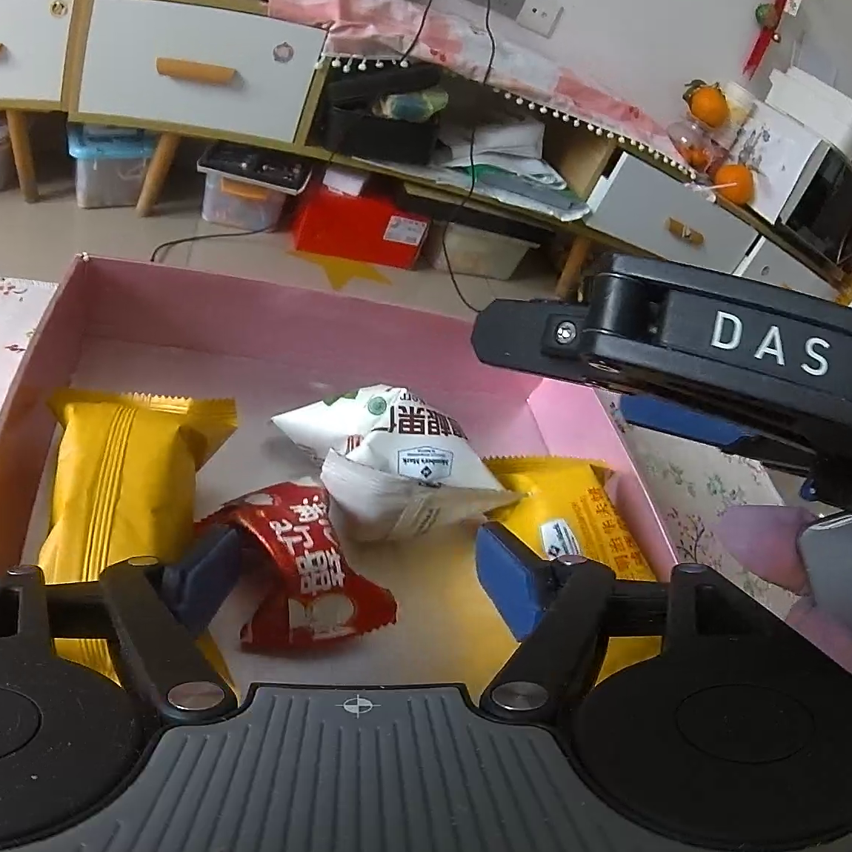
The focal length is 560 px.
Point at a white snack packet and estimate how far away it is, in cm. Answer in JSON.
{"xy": [402, 472], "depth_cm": 18.6}
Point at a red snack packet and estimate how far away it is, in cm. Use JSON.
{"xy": [315, 602], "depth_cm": 15.7}
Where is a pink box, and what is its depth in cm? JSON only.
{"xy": [122, 325], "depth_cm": 23.3}
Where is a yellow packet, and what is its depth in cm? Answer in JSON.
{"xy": [130, 452], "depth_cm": 15.3}
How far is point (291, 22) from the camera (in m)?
0.669
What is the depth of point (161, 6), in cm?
61.2
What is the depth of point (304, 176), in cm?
88.3
